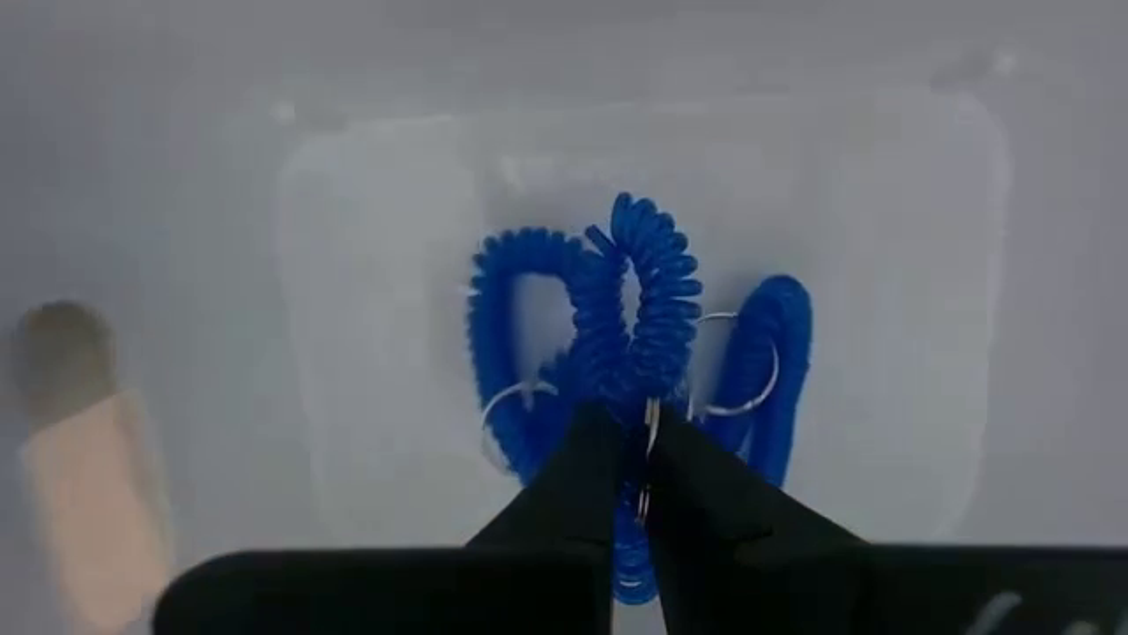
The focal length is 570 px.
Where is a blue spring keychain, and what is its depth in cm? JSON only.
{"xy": [621, 367], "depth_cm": 11.4}
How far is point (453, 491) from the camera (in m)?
0.148
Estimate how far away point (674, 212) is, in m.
0.130
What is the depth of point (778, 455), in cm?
13.3
